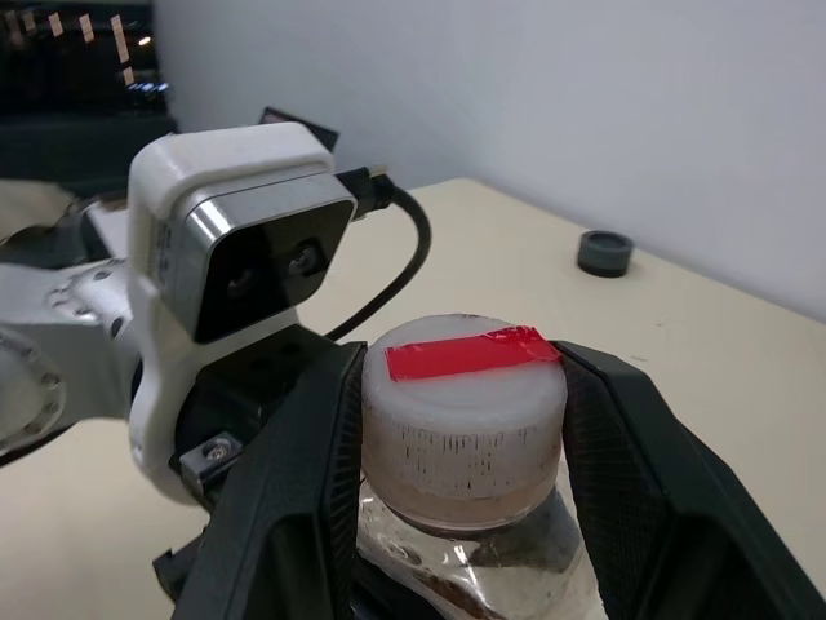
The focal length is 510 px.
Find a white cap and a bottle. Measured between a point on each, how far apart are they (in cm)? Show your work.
White cap: pixel (462, 448), depth ≈ 8.2 cm
Bottle: pixel (469, 513), depth ≈ 8.9 cm
Gap across the image ≈ 1.4 cm
Depth gap = 8.9 − 8.2 = 0.7 cm
Distance = √(gap across the image² + depth gap²) = √(1.4² + 0.7²) = 1.6 cm
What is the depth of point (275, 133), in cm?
12.3
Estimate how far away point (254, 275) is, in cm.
12.3
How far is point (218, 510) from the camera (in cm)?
6.1
